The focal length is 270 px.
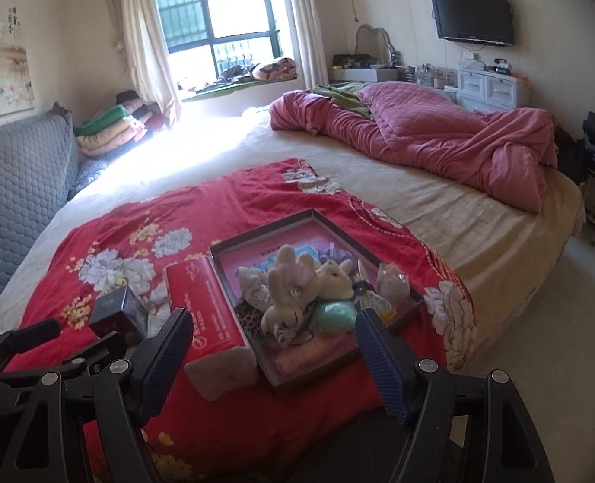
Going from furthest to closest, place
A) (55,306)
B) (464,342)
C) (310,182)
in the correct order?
(310,182)
(55,306)
(464,342)

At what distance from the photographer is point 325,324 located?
30.5 centimetres

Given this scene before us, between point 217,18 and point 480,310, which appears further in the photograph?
point 217,18

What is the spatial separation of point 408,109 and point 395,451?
0.98 m

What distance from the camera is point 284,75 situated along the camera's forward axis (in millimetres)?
2769

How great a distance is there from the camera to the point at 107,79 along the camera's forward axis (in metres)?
1.87

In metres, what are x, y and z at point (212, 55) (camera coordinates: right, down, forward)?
(-1.100, -2.556, 2.856)

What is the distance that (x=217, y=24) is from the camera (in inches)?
103.16

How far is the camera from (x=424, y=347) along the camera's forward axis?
0.31 meters

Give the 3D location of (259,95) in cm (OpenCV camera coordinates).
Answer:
(-42.5, -172.5, 278.4)

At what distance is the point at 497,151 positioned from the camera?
566mm

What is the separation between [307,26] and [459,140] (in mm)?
2735

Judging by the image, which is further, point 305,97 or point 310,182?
point 305,97

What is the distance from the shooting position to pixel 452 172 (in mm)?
636

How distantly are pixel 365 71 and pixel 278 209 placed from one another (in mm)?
2634

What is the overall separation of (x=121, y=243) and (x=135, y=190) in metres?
0.40

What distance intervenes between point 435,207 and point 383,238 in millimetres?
187

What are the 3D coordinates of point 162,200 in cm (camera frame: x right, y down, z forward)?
(-40.9, -12.5, 73.2)

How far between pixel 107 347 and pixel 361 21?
3.75 meters

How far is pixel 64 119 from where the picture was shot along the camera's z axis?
1220mm

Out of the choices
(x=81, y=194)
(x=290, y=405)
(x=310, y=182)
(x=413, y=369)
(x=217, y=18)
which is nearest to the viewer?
(x=413, y=369)

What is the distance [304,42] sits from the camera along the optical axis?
245.9 centimetres

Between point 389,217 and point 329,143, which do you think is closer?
point 389,217
